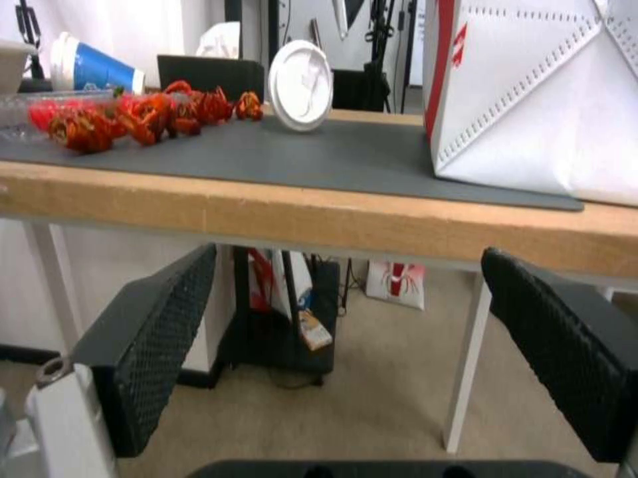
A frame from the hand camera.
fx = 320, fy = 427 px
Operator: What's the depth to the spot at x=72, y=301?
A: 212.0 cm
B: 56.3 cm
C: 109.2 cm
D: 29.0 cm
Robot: C
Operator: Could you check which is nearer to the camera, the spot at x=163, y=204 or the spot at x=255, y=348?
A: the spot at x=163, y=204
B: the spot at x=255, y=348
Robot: A
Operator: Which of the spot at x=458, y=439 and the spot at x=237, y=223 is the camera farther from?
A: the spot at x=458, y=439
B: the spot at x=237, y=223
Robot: A
